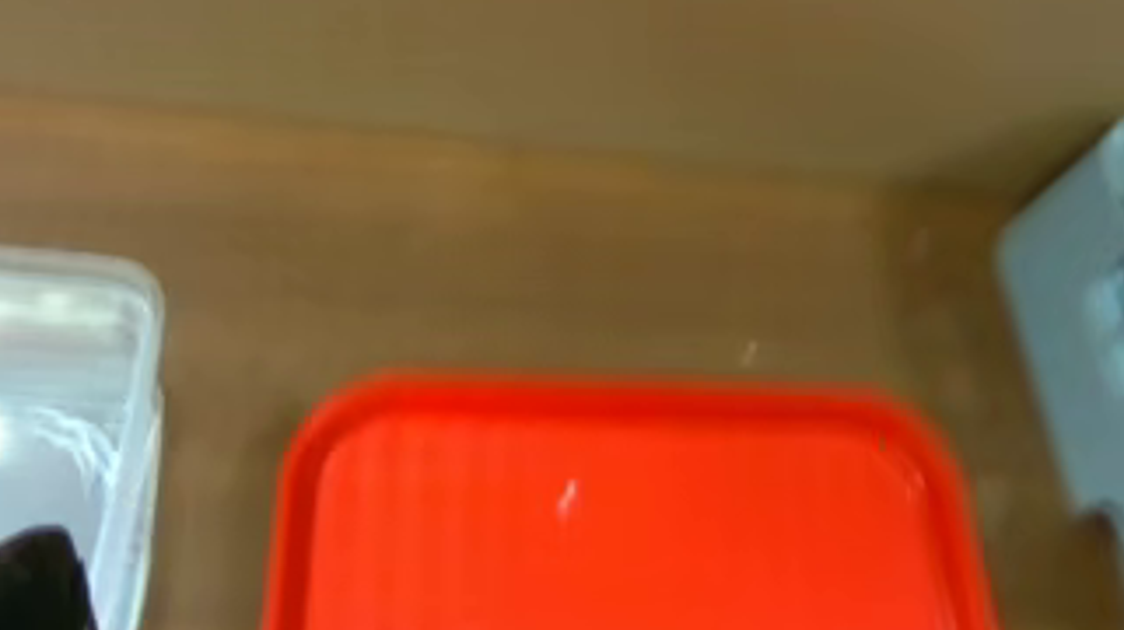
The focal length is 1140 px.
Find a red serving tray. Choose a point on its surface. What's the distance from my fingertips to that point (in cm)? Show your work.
Where the fingertips would meet: pixel (638, 589), depth ≈ 9.5 cm
Red serving tray: pixel (628, 593), depth ≈ 46.7 cm
Ahead = object depth - fingertip depth = 46.7 - 9.5 = 37.2 cm
Right of the fingertips ≈ -0.8 cm
Down from the fingertips ≈ 13.3 cm
Total distance = √(ahead² + right² + down²) = √(37.2² + (-0.8)² + 13.3²) = 39.5 cm
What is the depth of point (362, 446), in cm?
47.6
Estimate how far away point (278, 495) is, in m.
0.447
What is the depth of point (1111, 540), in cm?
53.8
